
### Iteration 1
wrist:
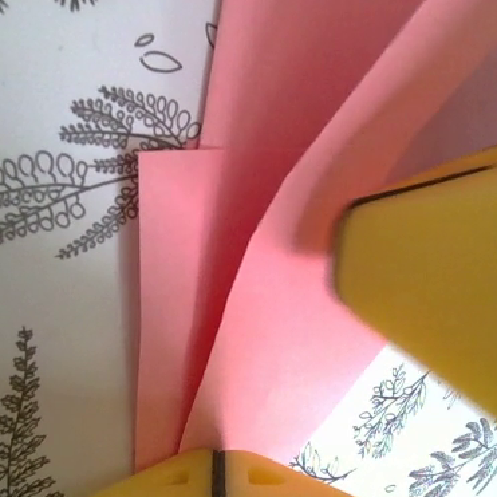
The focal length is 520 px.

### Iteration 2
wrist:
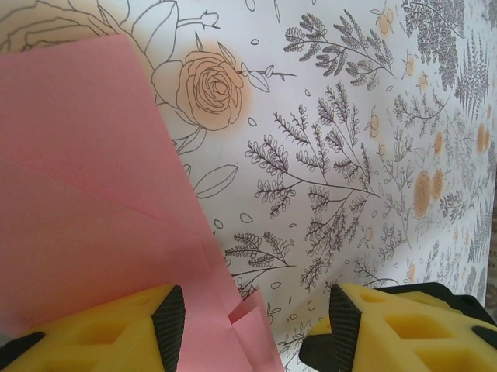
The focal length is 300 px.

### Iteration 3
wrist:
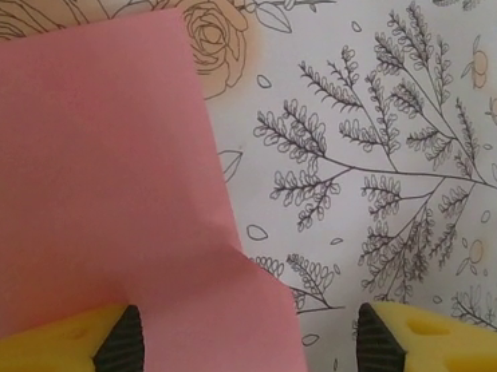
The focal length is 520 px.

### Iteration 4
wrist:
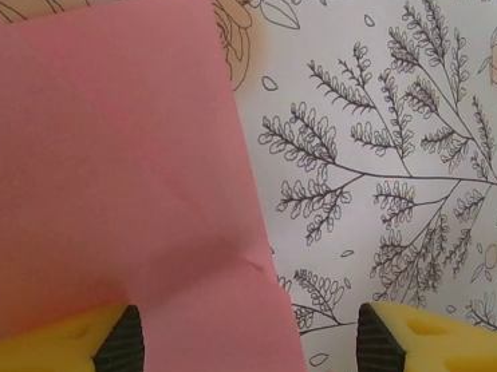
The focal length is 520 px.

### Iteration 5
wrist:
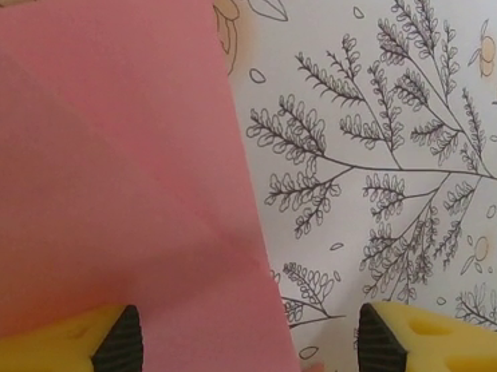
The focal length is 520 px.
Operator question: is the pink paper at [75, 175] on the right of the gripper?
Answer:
no
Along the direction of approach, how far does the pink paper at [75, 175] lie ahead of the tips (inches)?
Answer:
0.3 in along the approach axis.
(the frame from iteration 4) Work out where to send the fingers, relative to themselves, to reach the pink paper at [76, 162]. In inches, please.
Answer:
I'd say 1.2 in to the left, 1.1 in up and 0.4 in forward.
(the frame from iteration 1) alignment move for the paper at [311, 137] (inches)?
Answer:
Move 0.6 in to the right and 2.2 in up.
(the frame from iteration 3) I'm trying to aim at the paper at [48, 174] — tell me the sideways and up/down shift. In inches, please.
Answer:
Slide 1.4 in to the left and 1.0 in up.
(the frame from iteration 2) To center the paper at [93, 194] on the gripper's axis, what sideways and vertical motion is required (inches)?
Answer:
You'd go 1.7 in to the left and 1.4 in up.
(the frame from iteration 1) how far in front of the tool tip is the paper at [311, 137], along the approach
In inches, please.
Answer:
I'd say 0.8 in.
